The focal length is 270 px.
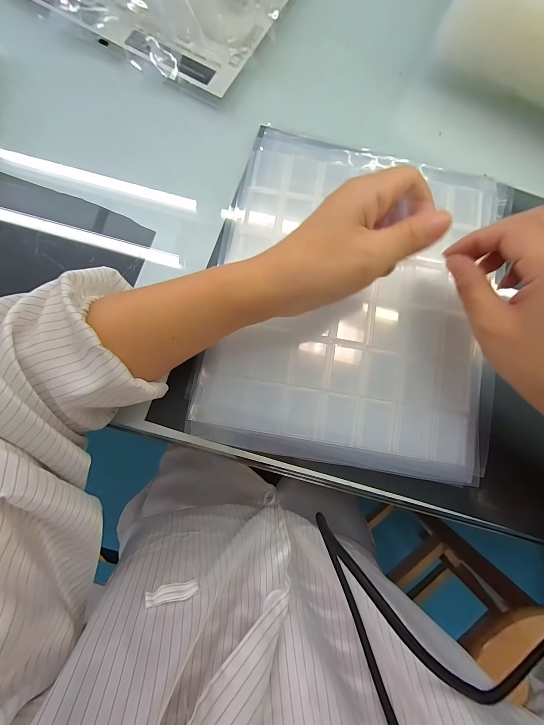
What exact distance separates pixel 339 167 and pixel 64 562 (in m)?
0.374

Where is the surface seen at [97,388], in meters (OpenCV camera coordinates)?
(-0.100, 0.015, 0.157)

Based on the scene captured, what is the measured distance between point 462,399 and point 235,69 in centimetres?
39.0

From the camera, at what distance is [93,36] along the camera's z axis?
0.278 m

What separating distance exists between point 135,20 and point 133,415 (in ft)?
1.314

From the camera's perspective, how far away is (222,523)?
0.921ft

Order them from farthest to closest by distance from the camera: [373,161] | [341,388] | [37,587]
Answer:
[373,161]
[341,388]
[37,587]

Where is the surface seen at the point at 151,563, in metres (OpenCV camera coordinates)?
(-0.093, 0.155, 0.211)

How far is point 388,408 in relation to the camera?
227mm

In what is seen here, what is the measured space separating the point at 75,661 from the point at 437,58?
23.24 inches

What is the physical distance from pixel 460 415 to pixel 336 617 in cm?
18.6

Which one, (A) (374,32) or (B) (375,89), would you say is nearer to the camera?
(A) (374,32)

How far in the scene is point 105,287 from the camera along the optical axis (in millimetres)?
195

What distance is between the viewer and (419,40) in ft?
1.002

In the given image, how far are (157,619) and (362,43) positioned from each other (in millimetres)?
559

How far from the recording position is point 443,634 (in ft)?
0.705

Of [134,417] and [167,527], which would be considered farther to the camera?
[167,527]

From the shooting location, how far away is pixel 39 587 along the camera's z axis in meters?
0.144

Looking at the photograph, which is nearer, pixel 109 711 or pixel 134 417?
pixel 109 711

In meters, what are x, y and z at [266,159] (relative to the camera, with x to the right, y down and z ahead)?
(-0.005, -0.189, 0.255)

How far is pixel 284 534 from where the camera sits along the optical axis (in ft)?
0.838

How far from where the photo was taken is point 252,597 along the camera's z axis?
0.653 feet

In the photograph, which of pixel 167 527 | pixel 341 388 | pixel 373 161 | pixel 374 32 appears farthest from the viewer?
pixel 374 32
